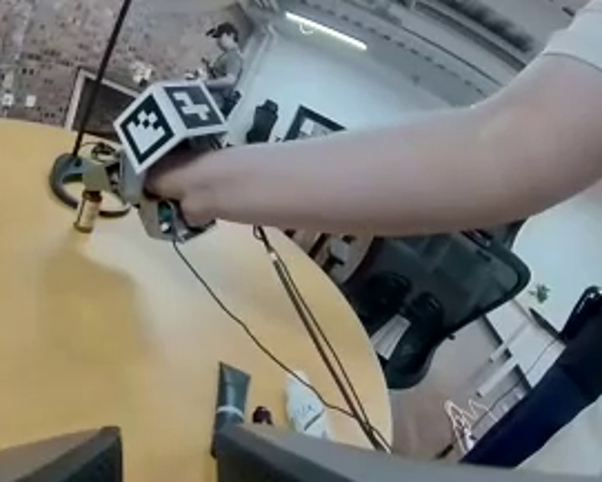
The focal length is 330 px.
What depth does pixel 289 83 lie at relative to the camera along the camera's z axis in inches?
216.17

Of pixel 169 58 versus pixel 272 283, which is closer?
pixel 272 283

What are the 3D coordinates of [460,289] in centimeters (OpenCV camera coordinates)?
(53.6, 15.4, 116.3)

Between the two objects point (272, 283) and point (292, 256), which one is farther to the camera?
point (292, 256)

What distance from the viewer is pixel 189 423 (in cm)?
26.4

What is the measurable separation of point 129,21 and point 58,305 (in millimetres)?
3588

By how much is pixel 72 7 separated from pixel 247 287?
114.57 inches

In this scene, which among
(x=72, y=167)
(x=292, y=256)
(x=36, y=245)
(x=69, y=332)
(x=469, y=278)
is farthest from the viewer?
(x=469, y=278)

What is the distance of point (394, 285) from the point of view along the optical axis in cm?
124.6

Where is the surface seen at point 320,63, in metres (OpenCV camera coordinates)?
(0.463, -2.836, 5.342)

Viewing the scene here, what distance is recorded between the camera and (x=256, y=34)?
533.1 cm

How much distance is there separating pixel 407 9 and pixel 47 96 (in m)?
3.772

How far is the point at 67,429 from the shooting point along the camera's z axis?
0.184 metres

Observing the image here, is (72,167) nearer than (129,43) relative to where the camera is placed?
Yes

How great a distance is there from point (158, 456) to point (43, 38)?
2.958m

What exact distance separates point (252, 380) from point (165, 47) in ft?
14.209

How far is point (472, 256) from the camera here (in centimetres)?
110.2

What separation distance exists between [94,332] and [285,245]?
1.889 feet

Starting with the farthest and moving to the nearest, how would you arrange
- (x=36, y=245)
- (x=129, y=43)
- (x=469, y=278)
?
1. (x=129, y=43)
2. (x=469, y=278)
3. (x=36, y=245)

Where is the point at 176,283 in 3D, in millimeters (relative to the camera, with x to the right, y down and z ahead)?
(-165, 58, 432)

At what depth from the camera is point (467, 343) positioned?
4.183 m

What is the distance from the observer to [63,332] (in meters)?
0.250

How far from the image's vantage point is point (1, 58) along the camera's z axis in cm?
153.5
